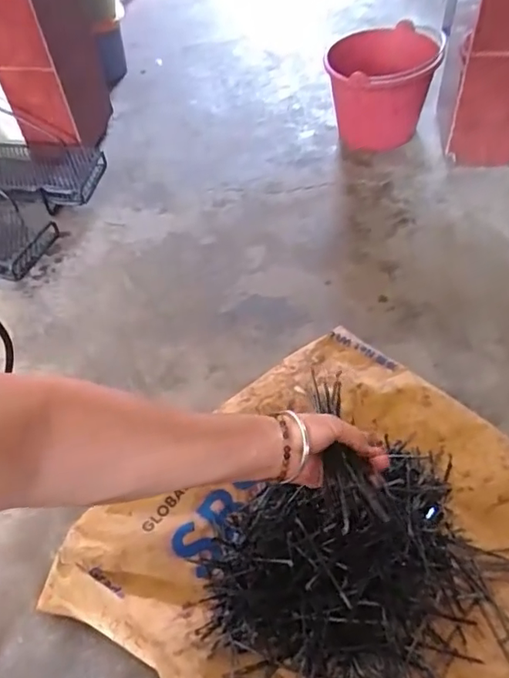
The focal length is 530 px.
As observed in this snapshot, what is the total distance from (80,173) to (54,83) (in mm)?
203

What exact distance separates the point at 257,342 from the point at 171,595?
0.43 m

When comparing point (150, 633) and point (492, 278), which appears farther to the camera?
point (492, 278)

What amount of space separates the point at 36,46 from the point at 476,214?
1.01 metres

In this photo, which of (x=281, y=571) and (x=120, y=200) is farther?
(x=120, y=200)

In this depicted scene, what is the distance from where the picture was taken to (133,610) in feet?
2.09

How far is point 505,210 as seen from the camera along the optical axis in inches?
45.69

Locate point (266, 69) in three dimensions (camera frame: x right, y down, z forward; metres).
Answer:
(0.037, -0.822, 1.611)

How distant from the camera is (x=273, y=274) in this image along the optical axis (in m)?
1.05

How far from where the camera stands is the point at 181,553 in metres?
0.68

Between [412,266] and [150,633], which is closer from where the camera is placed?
[150,633]

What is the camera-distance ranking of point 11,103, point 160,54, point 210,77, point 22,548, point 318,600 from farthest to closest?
point 160,54
point 210,77
point 11,103
point 22,548
point 318,600

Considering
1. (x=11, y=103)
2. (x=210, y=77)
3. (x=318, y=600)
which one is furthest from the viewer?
(x=210, y=77)

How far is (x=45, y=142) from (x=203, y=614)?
1.17m

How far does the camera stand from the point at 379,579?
2.053ft

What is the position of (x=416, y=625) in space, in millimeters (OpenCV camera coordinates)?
(186, 329, 603)

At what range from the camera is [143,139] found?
1.46m

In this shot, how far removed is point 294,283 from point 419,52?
2.367 ft

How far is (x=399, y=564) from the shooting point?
625mm

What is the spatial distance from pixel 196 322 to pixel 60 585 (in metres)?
0.49

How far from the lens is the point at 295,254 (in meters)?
1.08

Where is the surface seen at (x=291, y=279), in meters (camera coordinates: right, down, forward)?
(0.071, -0.115, 1.024)

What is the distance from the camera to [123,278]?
103.9cm
